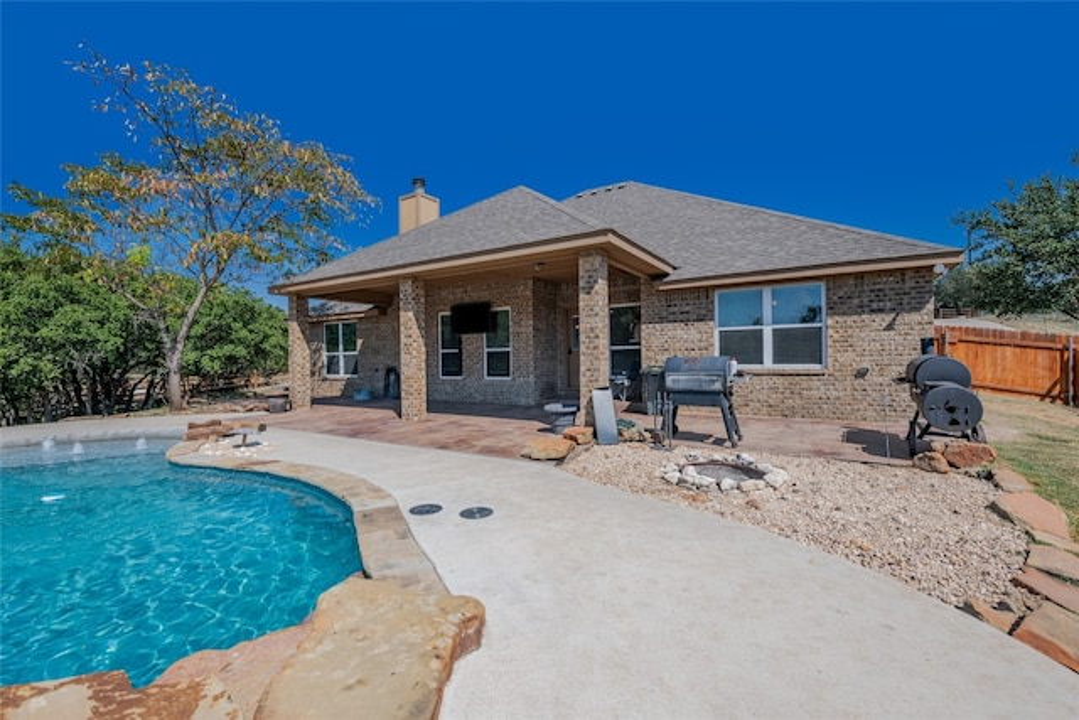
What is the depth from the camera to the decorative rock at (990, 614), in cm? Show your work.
Opposite edges: (966, 600), (1013, 625)
Actual size parallel to the image plane ≈ 30.0 cm
Size in pixels = √((1013 - 966)² + (625 - 600)²) = 53 px
Focal length ≈ 450 px
Depth = focal length × actual size / size in pixels = 450 × 30.0 / 53 = 254.7 cm
